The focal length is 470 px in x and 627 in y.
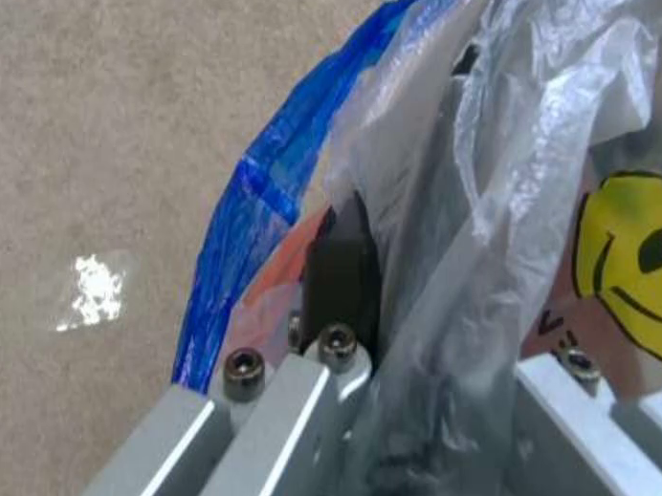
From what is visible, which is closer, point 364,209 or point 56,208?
point 364,209

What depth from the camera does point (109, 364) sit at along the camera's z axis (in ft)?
1.19

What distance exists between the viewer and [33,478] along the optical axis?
0.34m

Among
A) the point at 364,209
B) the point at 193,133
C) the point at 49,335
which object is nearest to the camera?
the point at 364,209

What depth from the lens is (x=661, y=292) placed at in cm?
16.4

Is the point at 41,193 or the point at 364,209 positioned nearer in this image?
the point at 364,209

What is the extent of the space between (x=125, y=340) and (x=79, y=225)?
0.263 feet

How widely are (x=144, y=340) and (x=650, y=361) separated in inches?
13.01

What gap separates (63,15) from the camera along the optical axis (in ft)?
1.32

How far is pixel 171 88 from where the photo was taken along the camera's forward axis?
0.41 metres

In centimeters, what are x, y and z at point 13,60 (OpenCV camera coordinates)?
(-26.4, -11.7, 38.6)

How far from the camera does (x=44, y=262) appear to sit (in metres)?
0.36

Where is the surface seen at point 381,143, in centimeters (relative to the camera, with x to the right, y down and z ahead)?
(1.3, -2.1, 12.4)

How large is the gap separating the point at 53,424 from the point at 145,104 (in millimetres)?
205

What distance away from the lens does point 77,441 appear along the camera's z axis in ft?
1.14

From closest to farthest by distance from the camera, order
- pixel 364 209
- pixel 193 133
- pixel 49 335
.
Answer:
pixel 364 209 < pixel 49 335 < pixel 193 133

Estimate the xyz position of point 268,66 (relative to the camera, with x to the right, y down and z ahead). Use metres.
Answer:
(-0.059, -0.130, 0.443)

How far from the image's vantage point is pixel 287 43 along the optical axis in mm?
454

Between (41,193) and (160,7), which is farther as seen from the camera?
(160,7)

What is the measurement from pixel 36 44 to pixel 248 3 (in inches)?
7.33

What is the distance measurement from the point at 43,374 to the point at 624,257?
0.37 meters

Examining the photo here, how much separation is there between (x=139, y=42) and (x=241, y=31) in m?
0.09

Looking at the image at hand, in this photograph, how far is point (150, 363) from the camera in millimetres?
368
